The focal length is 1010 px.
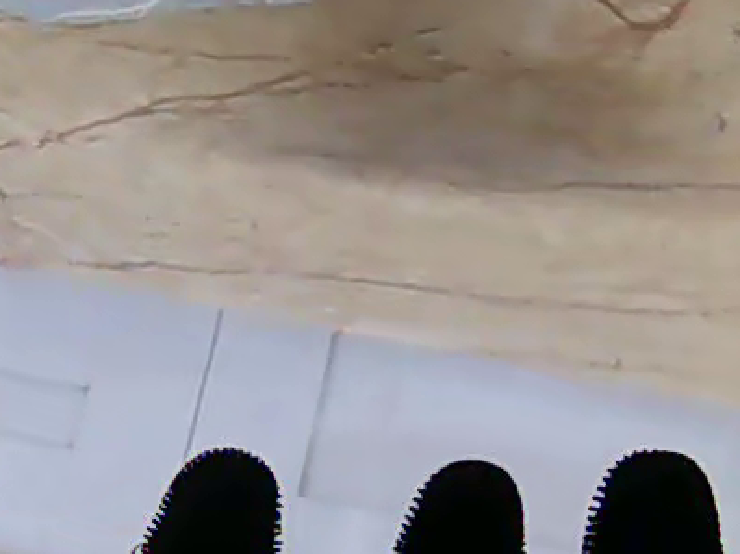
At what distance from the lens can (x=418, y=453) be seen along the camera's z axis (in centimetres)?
39.3

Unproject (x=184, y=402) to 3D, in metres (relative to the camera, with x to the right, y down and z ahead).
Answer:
(-0.077, 0.053, 0.415)

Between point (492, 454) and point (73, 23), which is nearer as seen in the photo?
point (73, 23)

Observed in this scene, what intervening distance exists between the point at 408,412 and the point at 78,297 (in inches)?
6.02

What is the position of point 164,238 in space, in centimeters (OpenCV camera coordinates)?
(-7.1, -1.2, 34.9)

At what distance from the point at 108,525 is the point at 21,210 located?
0.432ft

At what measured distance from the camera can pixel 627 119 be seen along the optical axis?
216mm

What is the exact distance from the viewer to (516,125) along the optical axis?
0.228 meters

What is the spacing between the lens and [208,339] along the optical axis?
1.386 ft

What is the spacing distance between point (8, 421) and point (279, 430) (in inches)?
4.69

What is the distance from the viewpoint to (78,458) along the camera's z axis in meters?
0.414

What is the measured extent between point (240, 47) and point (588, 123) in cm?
7.7

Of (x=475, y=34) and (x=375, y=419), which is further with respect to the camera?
(x=375, y=419)

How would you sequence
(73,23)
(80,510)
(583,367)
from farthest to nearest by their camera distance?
(80,510), (583,367), (73,23)

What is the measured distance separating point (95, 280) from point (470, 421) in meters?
0.164

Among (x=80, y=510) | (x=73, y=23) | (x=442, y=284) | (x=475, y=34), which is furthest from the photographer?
(x=80, y=510)

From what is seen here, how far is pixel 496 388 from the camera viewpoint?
397 mm

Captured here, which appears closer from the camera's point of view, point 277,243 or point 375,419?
point 277,243

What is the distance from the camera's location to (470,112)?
0.227 meters

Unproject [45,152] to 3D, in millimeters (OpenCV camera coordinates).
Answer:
(-98, -37, 308)

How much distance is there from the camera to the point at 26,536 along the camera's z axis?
0.406 meters

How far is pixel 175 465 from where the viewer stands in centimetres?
40.6

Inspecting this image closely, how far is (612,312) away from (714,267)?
1.88 inches
